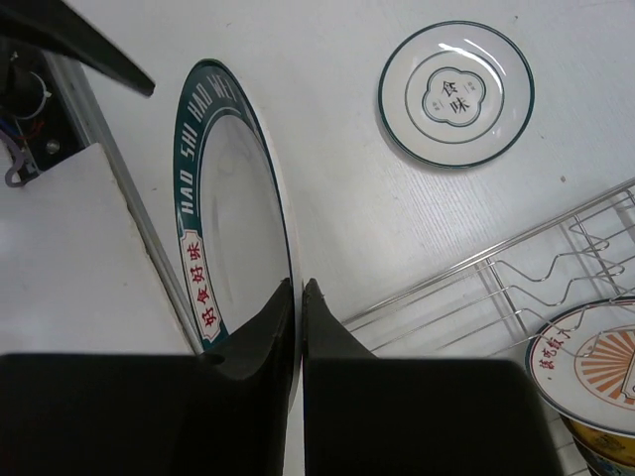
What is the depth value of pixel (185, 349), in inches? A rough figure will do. Approximately 19in.
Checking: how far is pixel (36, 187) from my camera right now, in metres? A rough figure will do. Approximately 0.53m.
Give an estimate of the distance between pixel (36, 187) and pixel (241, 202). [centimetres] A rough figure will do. Approximately 47cm.
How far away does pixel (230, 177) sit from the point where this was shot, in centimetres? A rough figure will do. Approximately 22cm.
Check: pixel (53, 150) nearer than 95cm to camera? Yep.
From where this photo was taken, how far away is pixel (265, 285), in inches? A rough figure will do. Approximately 8in.
